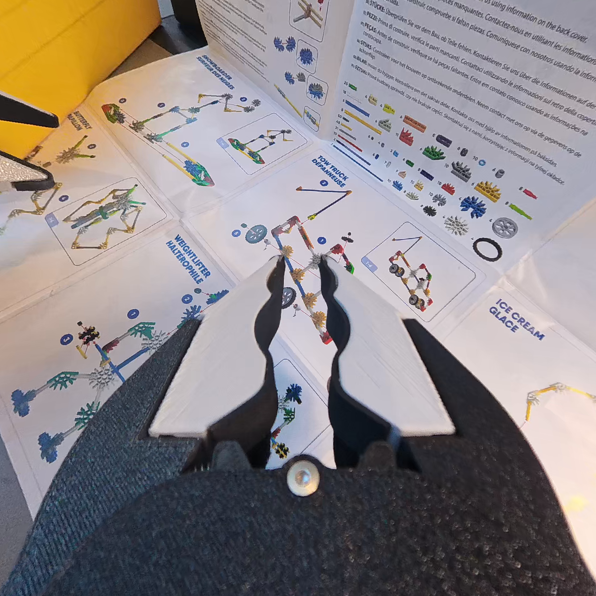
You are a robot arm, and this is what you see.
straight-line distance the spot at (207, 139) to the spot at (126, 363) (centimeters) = 20.2
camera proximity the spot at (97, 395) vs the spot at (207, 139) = spot at (97, 395)
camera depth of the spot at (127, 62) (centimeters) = 31.8
